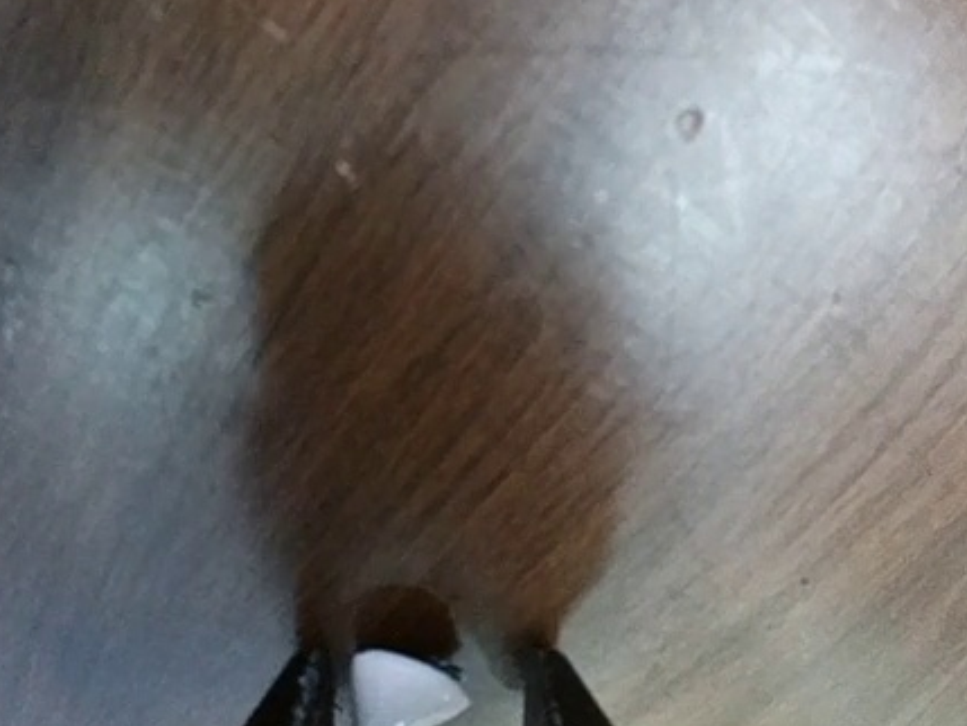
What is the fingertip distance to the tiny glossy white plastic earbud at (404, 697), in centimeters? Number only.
0.7
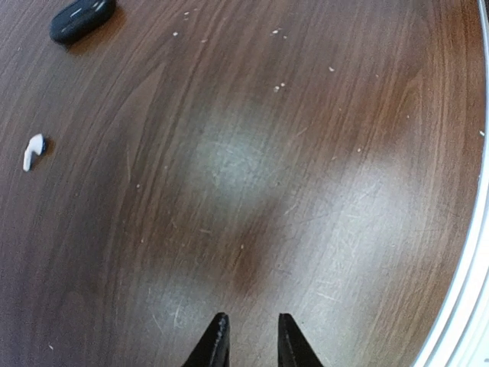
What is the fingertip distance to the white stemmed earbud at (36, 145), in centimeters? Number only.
20.1
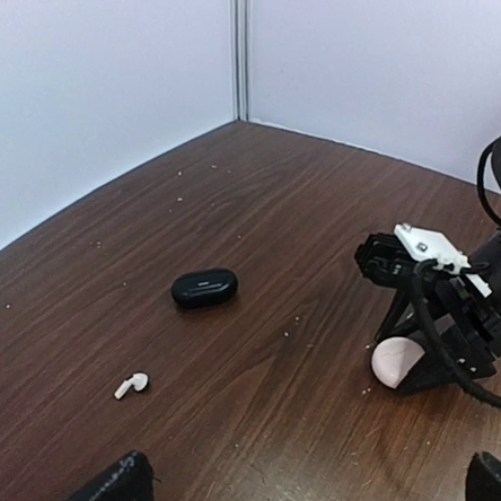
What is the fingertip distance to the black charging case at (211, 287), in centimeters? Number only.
28.7
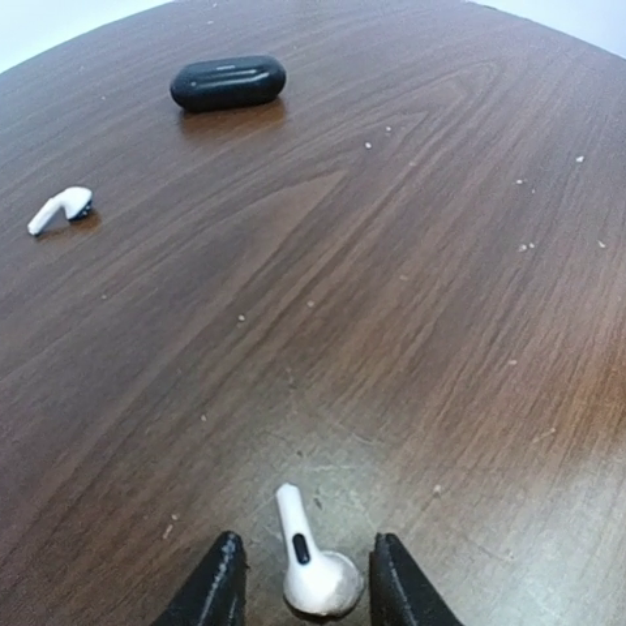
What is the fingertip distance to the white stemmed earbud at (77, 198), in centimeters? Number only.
16.6
